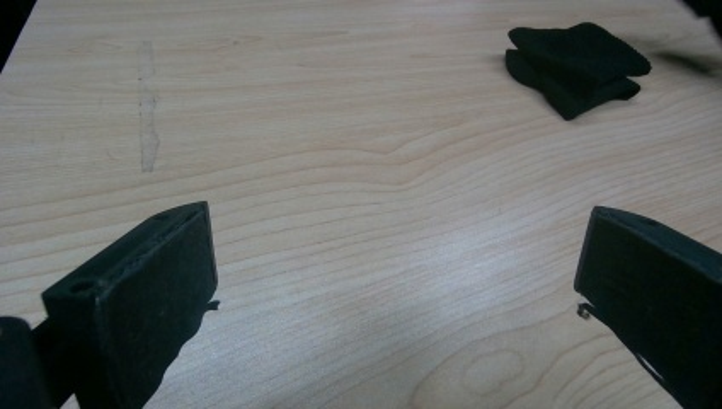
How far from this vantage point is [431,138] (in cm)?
21.9

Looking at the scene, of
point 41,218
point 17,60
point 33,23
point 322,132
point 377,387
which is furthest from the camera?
point 33,23

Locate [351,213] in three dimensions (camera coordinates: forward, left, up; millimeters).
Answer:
(173, 4, -4)

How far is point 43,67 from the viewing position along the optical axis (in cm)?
23.7

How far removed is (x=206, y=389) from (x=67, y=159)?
0.142m

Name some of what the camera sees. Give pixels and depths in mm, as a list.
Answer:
- folded cloth (579,67): 251 mm

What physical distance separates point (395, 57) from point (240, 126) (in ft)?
0.476

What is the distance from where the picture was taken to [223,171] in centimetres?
18.5

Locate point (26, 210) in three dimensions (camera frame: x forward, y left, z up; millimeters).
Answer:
(158, 144, -2)

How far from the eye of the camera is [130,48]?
0.264 meters

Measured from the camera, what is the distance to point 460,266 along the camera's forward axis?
0.157 metres

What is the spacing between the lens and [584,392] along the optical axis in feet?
0.410

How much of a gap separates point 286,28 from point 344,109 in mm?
133

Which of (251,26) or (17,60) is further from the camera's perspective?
(251,26)

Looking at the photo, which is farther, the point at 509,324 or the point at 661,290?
the point at 509,324

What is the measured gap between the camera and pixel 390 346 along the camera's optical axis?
0.429 feet

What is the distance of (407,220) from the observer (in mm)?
172
